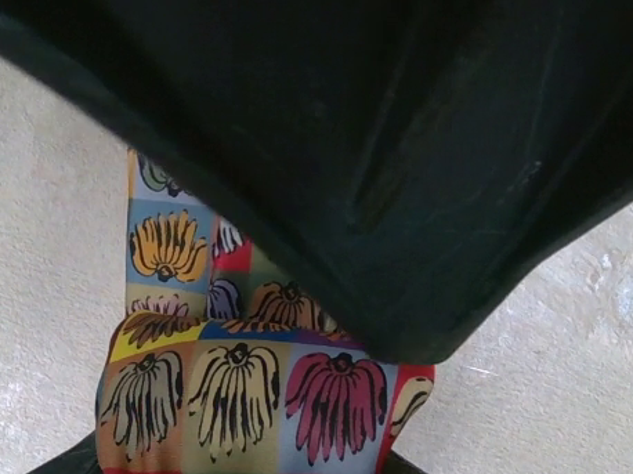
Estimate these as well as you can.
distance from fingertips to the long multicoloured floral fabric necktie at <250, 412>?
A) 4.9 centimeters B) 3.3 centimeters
A
